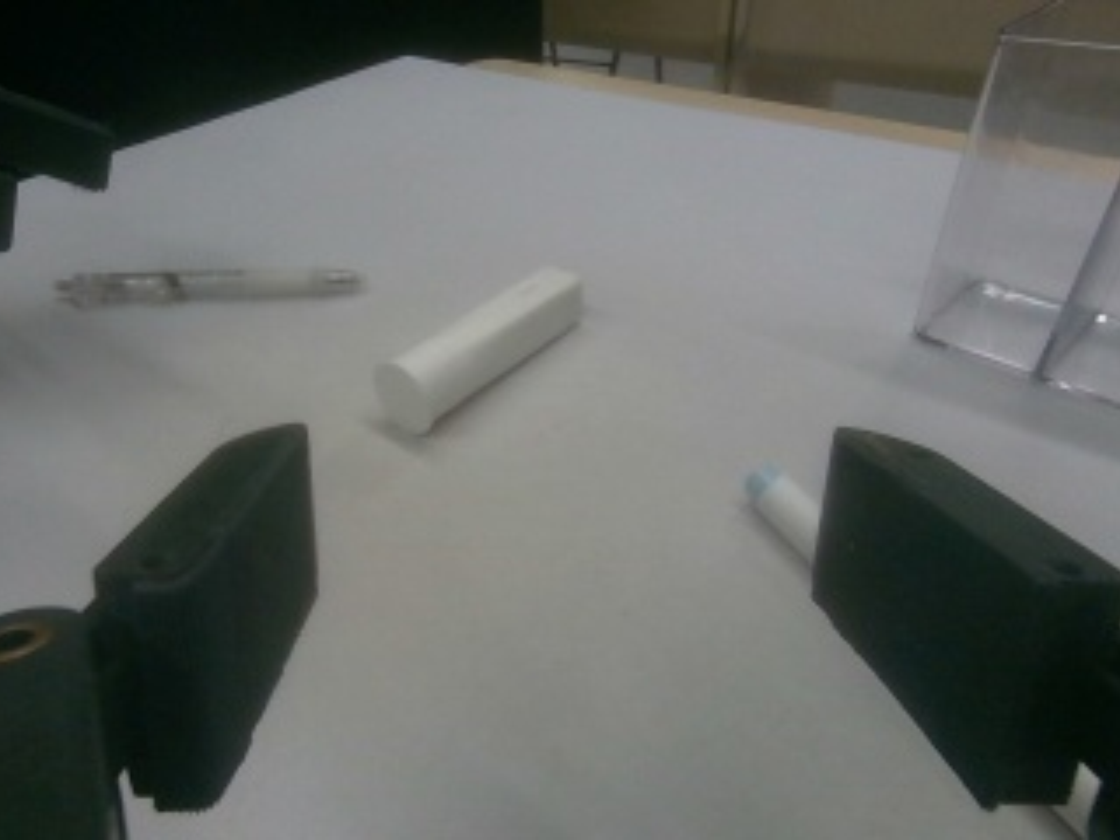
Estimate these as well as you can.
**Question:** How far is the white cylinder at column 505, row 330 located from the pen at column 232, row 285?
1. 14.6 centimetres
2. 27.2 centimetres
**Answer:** 1

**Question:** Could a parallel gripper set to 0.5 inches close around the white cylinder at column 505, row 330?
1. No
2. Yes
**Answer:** 1

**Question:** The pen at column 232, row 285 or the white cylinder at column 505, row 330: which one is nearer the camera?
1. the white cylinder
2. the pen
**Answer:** 1

